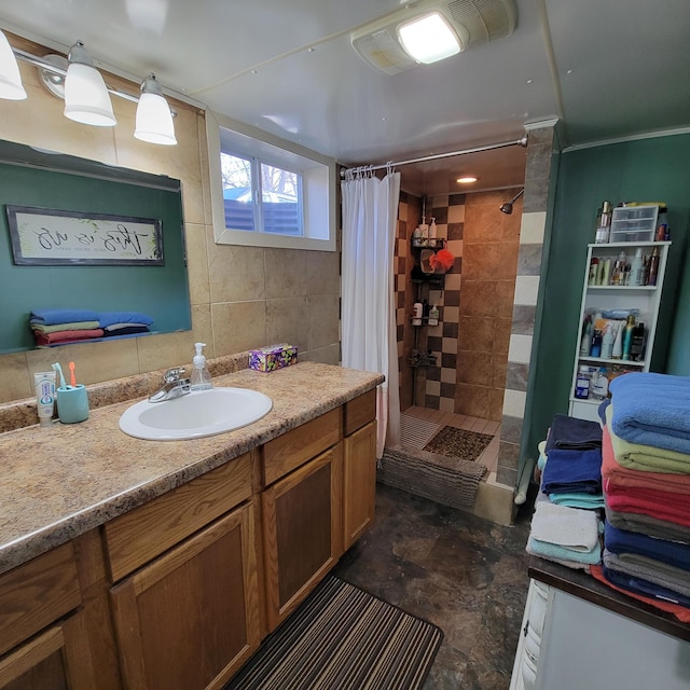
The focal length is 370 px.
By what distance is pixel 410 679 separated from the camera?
121 cm

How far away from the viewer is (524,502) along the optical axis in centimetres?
201

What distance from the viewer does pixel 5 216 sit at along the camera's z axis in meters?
1.04

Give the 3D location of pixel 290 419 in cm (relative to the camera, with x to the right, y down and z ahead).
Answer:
(-17, 24, 117)

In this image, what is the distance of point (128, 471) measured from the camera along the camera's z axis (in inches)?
33.4

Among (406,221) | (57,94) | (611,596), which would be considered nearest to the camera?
(611,596)

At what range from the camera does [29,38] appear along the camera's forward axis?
1039 millimetres

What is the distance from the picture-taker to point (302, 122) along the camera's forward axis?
164 cm

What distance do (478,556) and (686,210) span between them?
1.95 m

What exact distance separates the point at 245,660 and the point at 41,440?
91 cm

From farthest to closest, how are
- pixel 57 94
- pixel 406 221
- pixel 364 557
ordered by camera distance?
pixel 406 221
pixel 364 557
pixel 57 94

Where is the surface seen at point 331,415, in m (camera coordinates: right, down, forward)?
(-0.05, 0.27, 1.40)

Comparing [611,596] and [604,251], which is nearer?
[611,596]

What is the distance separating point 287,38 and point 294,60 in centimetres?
11

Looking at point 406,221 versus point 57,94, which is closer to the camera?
point 57,94

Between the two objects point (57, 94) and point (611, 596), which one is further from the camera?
point (57, 94)

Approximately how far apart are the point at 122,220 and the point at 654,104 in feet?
6.83

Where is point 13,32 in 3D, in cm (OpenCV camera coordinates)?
(-92, -86, 101)

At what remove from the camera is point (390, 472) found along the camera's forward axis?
91.4 inches

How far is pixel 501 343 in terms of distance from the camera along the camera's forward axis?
3018mm

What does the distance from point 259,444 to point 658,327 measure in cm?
206

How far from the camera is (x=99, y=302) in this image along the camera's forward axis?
1258 mm

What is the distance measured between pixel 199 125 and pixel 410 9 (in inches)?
36.9
